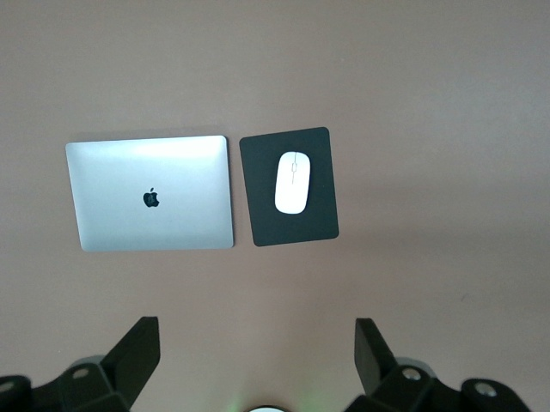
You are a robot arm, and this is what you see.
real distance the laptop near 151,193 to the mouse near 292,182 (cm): 26.6
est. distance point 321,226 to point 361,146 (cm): 16.4
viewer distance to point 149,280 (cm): 66.6
